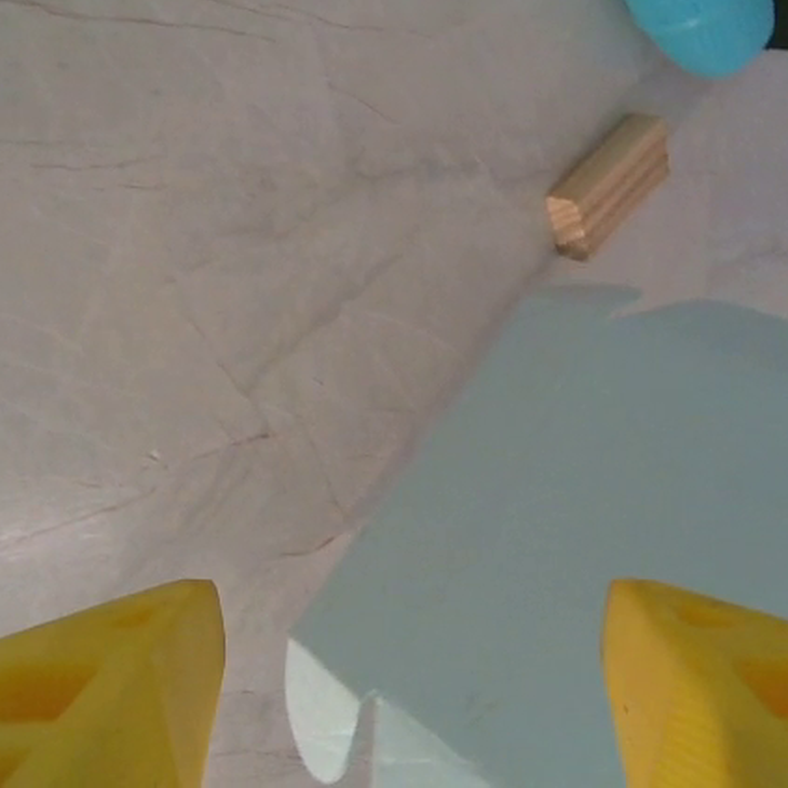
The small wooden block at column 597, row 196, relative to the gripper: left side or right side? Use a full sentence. Relative to the gripper, the small wooden block at column 597, row 196 is on the right.
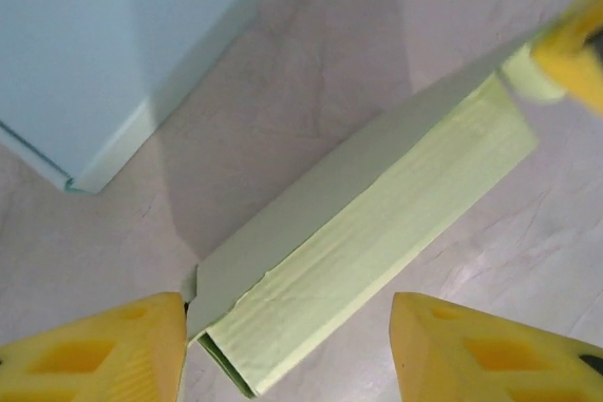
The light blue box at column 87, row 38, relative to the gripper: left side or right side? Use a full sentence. Relative to the gripper, the light blue box at column 87, row 38 is on the left.
